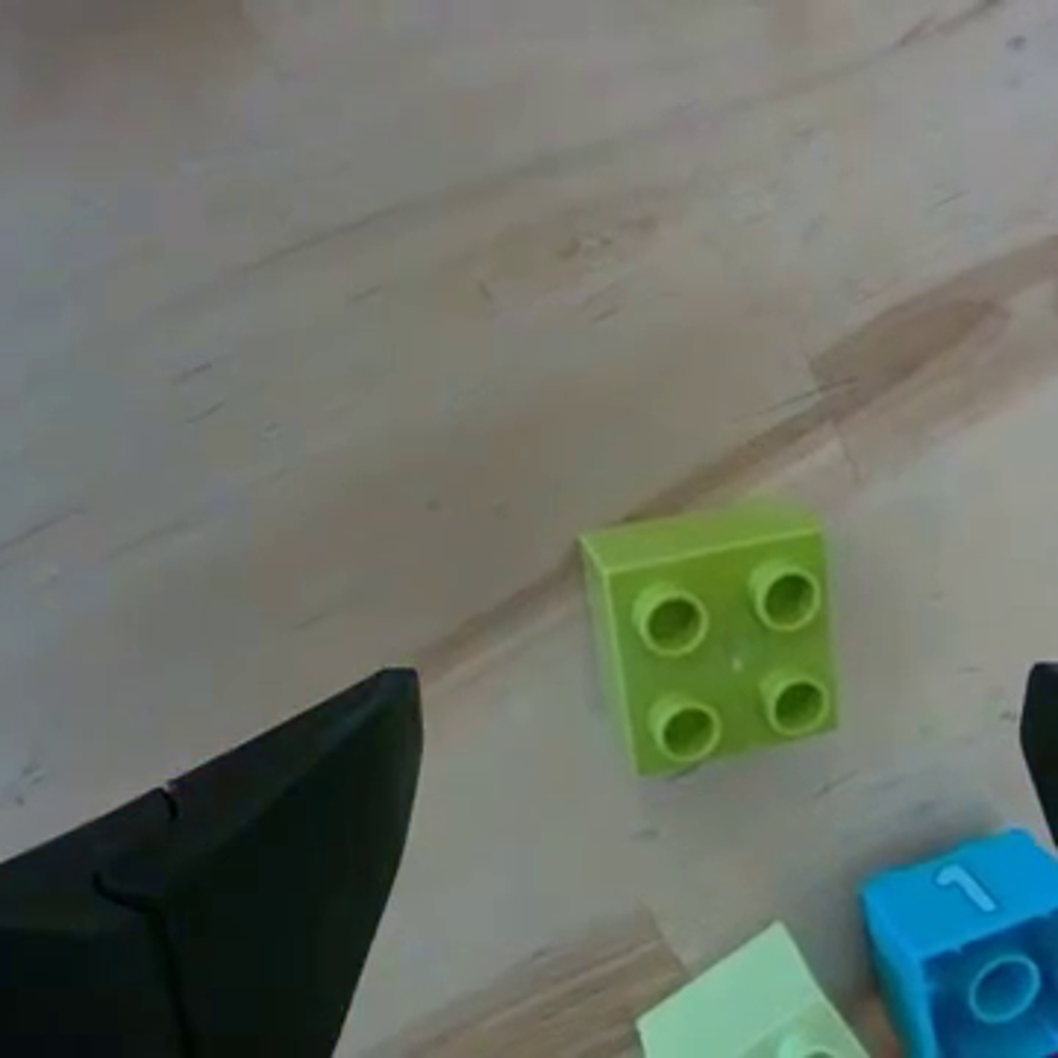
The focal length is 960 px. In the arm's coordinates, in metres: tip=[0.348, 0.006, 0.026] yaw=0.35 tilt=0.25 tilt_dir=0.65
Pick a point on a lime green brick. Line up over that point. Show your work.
Lime green brick: at (709, 636)
Spot straight below the gripper: (686, 643)
Offset right in the image ≈ 0.003 m
Offset up in the image ≈ 0.000 m
Image right, in the arm's axes = (cos(yaw), sin(yaw)) = (cos(0.35), sin(0.35)) = (0.939, 0.343)
Image up, in the arm's axes = (-sin(yaw), cos(yaw)) = (-0.343, 0.939)
Move = offset right × image right + offset up × image up = 0.003 × (0.939, 0.343) + 0.000 × (-0.343, 0.939) = (0.003, 0.001) m
New position = tip + move = (0.348, 0.006) + (0.003, 0.001) = (0.351, 0.007) m
Distance to move = √(0.003² + 0.001²) = 0.003 m
Lined up to begin with (within 0.02 m)? 0.003 < 0.02, so yes
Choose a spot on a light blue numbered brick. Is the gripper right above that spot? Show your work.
Light blue numbered brick: at (988, 938)
Spot straight below the gripper: (686, 643)
Offset right in the image ≈ 0.053 m
Offset up in the image ≈ -0.059 m
Image right, in the arm's axes = (cos(yaw), sin(yaw)) = (cos(0.35), sin(0.35)) = (0.939, 0.343)
Image up, in the arm's axes = (-sin(yaw), cos(yaw)) = (-0.343, 0.939)
Move = offset right × image right + offset up × image up = 0.053 × (0.939, 0.343) + (-0.059) × (-0.343, 0.939) = (0.070, -0.037) m
New position = tip + move = (0.348, 0.006) + (0.070, -0.037) = (0.418, -0.031) m
Distance to move = √(0.070² + (-0.037)²) = 0.079 m
Lined up (within 0.02 m)? 0.079 ≥ 0.02, so no
